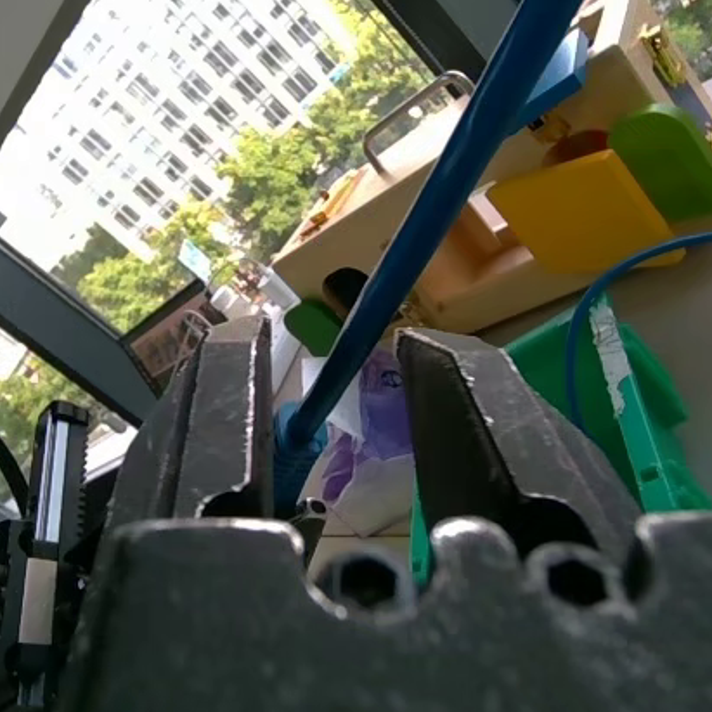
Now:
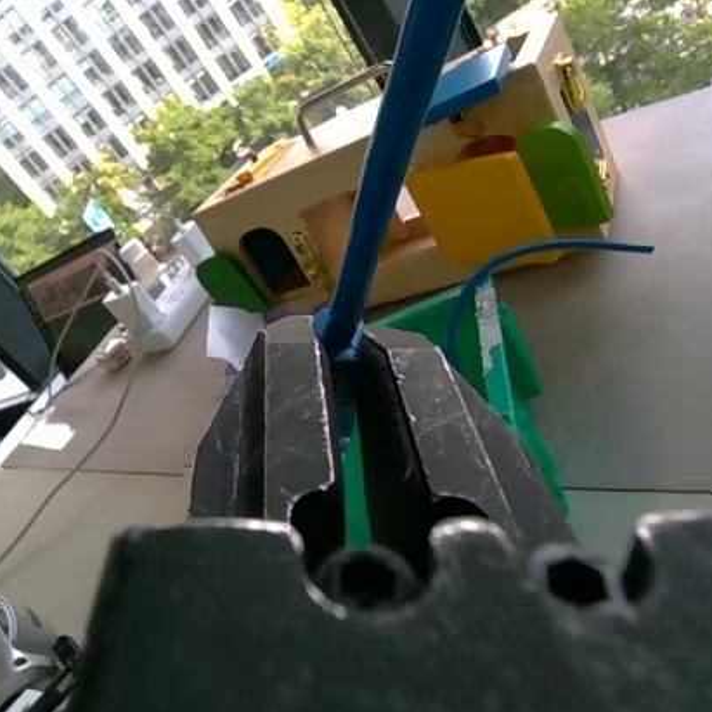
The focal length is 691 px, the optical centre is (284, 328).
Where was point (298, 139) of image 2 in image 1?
[368, 167]
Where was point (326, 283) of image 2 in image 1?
[422, 314]
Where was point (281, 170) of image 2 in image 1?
[354, 206]
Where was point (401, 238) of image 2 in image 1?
[492, 251]
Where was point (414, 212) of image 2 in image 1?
[502, 223]
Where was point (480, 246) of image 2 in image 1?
[586, 254]
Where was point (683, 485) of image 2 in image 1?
out of view
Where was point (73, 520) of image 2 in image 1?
hidden
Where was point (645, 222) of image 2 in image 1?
out of view
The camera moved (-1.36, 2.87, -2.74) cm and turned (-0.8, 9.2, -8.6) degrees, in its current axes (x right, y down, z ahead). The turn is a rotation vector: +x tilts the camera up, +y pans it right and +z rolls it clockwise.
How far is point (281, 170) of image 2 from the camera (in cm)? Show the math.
Match in image 1: (354, 206)
Lens distortion: small
Corrected for the turn = (354, 206) rotated by (0.8, -9.2, 8.6) degrees = (261, 200)
Disparity in y = 200 - 170 = 30 px
Pixels from centre = 200 - 328 = -128 px
Depth = (focal length * move down - pixels from centre * move ahead) / disparity = (691 * 2.87 - (-128) * (-2.74)) / 30 = (1983.17 - 350.72) / 30 = 1632.45 / 30 = 54.4 cm
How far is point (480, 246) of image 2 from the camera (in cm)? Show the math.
Match in image 1: (586, 254)
Lens distortion: small
Corrected for the turn = (586, 254) rotated by (0.8, -9.2, 8.6) degrees = (470, 284)
Disparity in y = 284 - 246 = 38 px
Pixels from centre = 284 - 328 = -44 px
Depth = (focal length * move down - pixels from centre * move ahead) / disparity = (691 * 2.87 - (-44) * (-2.74)) / 38 = (1983.17 - 120.56) / 38 = 1862.61 / 38 = 49.0 cm
